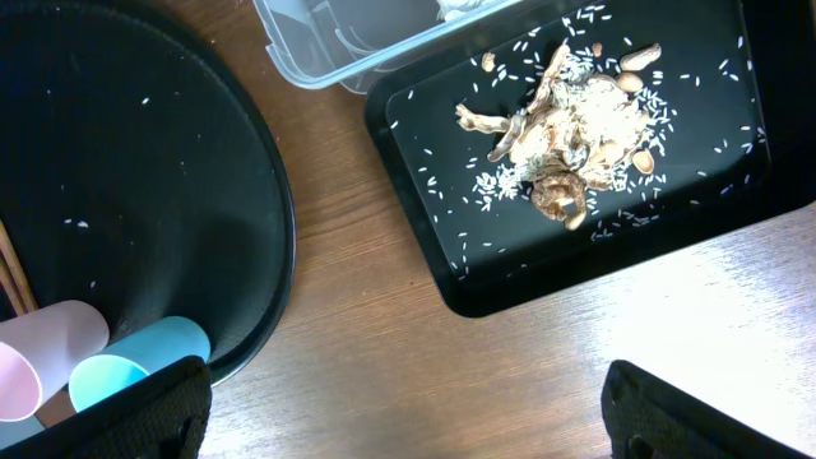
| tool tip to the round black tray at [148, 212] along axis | 25cm |
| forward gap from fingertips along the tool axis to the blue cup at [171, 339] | 20cm |
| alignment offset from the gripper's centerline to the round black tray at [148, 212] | 22cm to the left; 6cm down |
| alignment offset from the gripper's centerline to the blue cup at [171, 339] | 19cm to the left; 15cm down |
